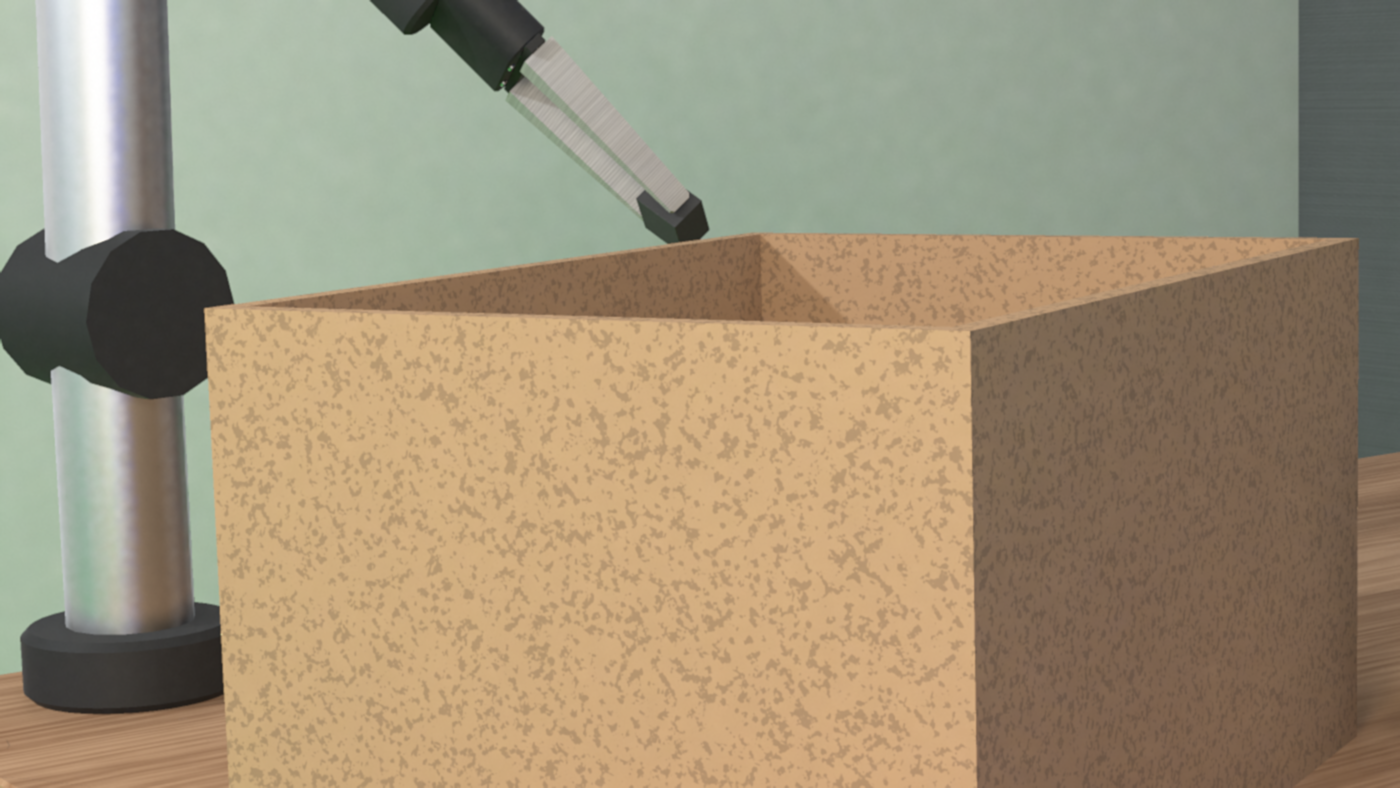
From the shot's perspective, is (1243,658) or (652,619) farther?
(1243,658)

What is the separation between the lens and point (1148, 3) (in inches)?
183.24

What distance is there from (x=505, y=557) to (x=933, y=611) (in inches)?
6.27

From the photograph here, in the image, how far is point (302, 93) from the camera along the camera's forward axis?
3.807 metres

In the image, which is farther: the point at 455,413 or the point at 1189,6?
the point at 1189,6

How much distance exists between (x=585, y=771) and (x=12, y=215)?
2896 mm

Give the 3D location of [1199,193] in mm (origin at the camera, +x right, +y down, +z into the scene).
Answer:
(913, -367, 4760)

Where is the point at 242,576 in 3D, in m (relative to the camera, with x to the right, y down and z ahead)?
(-0.165, 0.066, 0.939)

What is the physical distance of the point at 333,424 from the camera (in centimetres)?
90.9

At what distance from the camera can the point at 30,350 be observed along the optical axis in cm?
126.7

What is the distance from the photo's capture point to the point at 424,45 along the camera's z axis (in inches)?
153.73

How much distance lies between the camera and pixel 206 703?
4.163 feet

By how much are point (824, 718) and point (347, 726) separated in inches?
7.59

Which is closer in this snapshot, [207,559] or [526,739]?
[526,739]

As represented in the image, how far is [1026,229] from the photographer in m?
4.552

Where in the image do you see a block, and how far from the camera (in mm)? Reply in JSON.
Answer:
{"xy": [675, 222], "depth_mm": 1508}

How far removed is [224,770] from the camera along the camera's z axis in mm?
1144

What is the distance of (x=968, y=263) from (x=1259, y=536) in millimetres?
237
